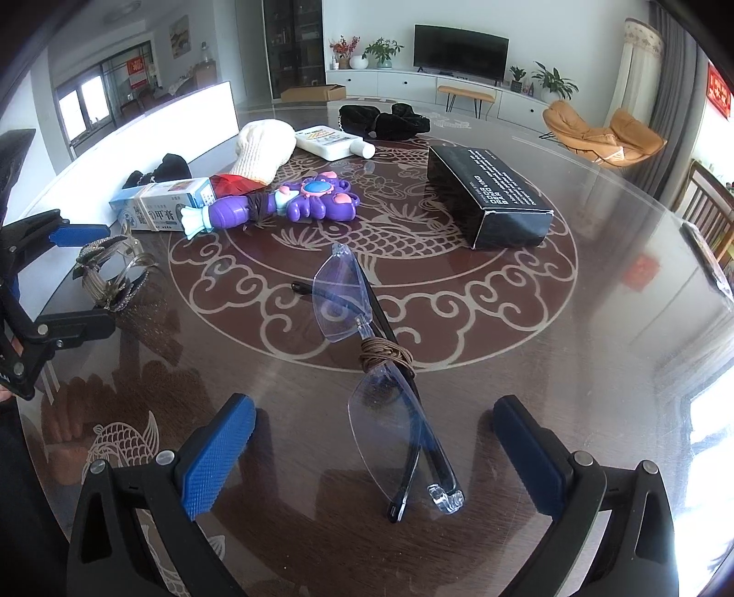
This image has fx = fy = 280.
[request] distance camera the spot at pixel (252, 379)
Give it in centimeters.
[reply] 12.5 centimeters
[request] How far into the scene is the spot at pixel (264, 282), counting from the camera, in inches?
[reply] 6.3 inches
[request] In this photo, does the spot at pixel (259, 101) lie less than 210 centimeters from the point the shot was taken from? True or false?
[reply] False
